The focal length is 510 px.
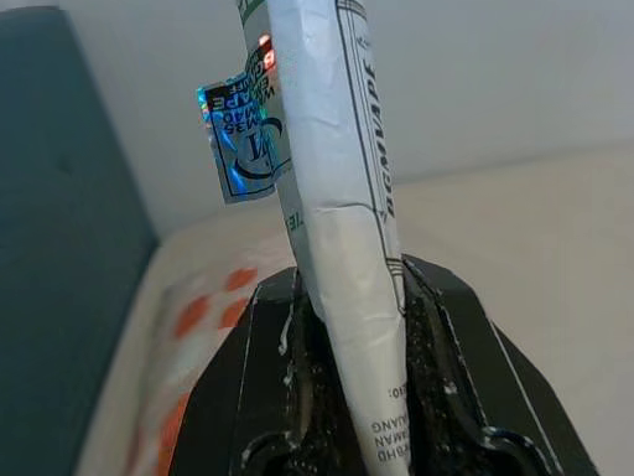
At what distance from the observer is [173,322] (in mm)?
579

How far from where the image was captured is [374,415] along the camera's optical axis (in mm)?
65

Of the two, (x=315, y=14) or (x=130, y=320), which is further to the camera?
(x=130, y=320)

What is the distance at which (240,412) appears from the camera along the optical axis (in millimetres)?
60

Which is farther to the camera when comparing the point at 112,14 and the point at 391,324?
the point at 112,14

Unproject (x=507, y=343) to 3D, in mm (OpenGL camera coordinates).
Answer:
(25, -14, -68)

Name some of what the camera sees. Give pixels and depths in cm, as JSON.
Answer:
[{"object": "printed white tube", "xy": [338, 177], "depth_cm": 6.5}]

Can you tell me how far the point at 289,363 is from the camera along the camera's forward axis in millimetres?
65

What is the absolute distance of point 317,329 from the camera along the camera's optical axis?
7.1cm

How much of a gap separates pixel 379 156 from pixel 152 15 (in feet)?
2.900

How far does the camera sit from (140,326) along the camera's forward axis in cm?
78.7

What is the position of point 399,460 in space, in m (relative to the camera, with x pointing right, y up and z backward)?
(0.010, -0.028, -0.066)

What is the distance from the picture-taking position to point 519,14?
872 millimetres

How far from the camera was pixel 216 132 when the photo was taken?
0.117m

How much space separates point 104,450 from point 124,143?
540 mm

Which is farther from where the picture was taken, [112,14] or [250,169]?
[112,14]
